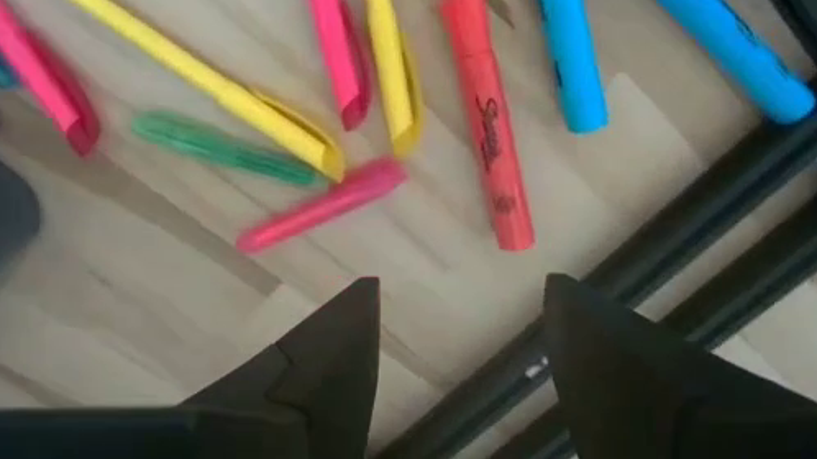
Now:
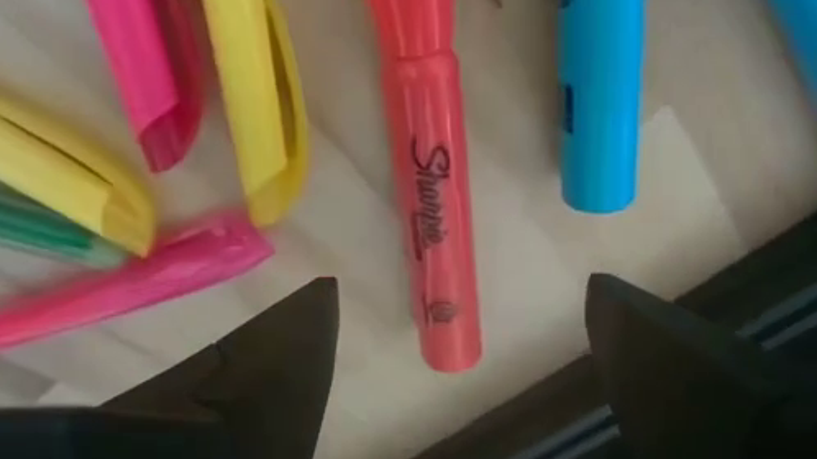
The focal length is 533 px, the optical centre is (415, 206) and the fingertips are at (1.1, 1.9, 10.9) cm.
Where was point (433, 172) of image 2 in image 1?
[489, 113]
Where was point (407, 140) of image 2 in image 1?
[473, 98]
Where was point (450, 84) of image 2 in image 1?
[493, 67]
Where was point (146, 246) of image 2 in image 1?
[341, 176]
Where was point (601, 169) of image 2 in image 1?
[581, 103]
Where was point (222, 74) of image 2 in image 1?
[380, 77]
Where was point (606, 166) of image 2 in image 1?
[584, 101]
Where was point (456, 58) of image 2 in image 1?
[494, 54]
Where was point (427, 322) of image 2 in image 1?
[496, 214]
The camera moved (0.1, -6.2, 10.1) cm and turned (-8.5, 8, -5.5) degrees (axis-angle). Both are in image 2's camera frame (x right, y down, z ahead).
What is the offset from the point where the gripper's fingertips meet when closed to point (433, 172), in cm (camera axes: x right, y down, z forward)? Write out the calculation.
Same point in image 1: (489, 113)
Lens distortion: small
Corrected for the turn = (489, 113) rotated by (8.5, -8, 5.5) degrees = (428, 34)
Shift in y = 34 - 172 = -138 px
Pixels from centre = 34 - 206 = -172 px
Depth = (focal length * move down - pixels from centre * move ahead) / shift = (533 * (-6.2) - (-172) * 10.1) / (-138) = (-3304.6 - (-1737.2)) / (-138) = -1567.4 / (-138) = 11.4 cm
Right of the camera = (x - centre x) * depth / focal length = (433 - 415) * 11.4 / 533 = 0.4 cm
Down from the camera = (y - centre y) * depth / focal length = (172 - 206) * 11.4 / 533 = -0.7 cm
From the fingertips = (right, down, depth) - fingertips = (0.4, -0.7, 11.4) - (1.1, 1.9, 10.9) = (-0.7, -2.6, 0.5) cm
Would the fingertips close on that exact spot? no
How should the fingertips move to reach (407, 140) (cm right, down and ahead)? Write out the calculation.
Same point in image 1: (473, 98)
Lens distortion: small
Corrected for the turn = (473, 98) rotated by (8.5, -8, 5.5) degrees = (414, 16)
Shift in y = 16 - 140 = -124 px
Pixels from centre = 16 - 206 = -190 px
Depth = (focal length * move down - pixels from centre * move ahead) / shift = (533 * (-6.2) - (-190) * 10.1) / (-124) = (-3304.6 - (-1919)) / (-124) = -1385.6 / (-124) = 11.2 cm
Right of the camera = (x - centre x) * depth / focal length = (407 - 415) * 11.2 / 533 = -0.2 cm
Down from the camera = (y - centre y) * depth / focal length = (140 - 206) * 11.2 / 533 = -1.4 cm
From the fingertips = (right, down, depth) - fingertips = (-0.2, -1.4, 11.2) - (1.1, 1.9, 10.9) = (-1.3, -3.3, 0.3) cm
Would the fingertips close on that exact spot? no
